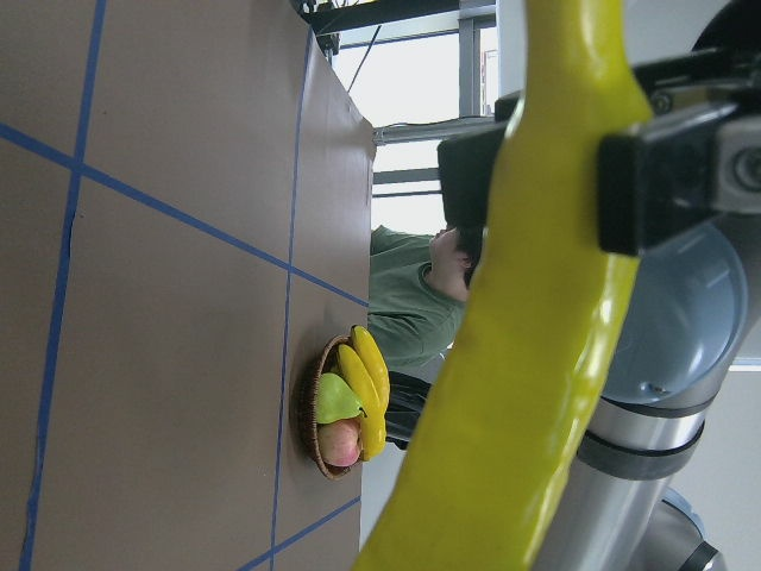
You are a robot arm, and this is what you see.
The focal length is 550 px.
> which one is more distant the green pear or the gripped banana located at 482,478
Options: the green pear | the gripped banana
the green pear
> Width of the green pear please.
Options: 605 millimetres | 131 millimetres | 281 millimetres | 61 millimetres
61 millimetres
> What's the straight distance from the green pear located at 339,403 over to the gripped banana located at 482,478?
Options: 429 millimetres | 1824 millimetres | 695 millimetres | 1126 millimetres
695 millimetres
